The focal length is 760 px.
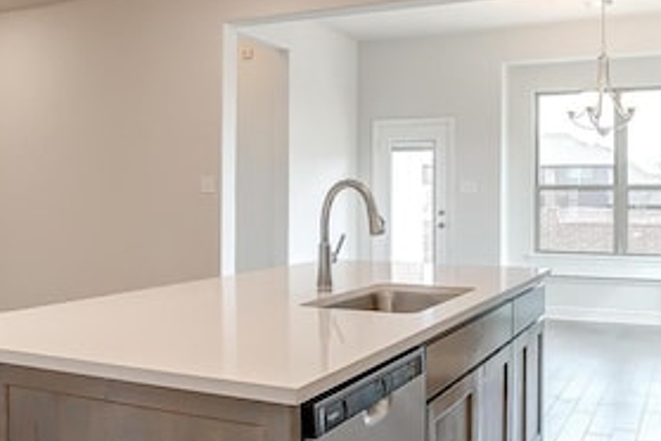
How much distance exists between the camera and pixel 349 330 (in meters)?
1.86

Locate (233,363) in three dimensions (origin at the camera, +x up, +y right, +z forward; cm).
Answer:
(-28, -19, 152)

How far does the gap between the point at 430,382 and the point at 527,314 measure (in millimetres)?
1178

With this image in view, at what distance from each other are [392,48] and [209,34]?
9.50 ft

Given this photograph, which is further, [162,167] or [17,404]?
[162,167]

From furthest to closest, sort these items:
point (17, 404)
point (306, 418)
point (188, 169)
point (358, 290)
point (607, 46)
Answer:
point (607, 46) → point (188, 169) → point (358, 290) → point (17, 404) → point (306, 418)

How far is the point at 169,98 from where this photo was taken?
20.1ft

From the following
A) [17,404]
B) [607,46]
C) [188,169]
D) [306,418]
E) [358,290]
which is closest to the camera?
[306,418]

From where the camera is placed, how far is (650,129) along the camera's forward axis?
745cm

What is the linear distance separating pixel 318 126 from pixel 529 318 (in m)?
4.91

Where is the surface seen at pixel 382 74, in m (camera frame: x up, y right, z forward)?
(1.61, 0.58, 8.37)

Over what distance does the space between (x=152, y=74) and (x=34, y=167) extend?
156cm

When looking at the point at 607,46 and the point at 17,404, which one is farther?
the point at 607,46

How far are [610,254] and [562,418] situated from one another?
12.8ft

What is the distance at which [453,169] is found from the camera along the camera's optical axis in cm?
801

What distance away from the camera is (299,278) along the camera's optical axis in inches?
120

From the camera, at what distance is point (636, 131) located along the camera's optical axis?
24.7 feet

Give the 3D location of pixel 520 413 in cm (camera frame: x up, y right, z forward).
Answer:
(-74, 73, 296)

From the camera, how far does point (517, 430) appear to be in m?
2.92

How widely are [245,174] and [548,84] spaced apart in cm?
323

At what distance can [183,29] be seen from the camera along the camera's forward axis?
6.04m

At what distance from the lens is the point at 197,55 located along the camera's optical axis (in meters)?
5.99

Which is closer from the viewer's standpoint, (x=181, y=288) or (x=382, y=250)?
(x=181, y=288)
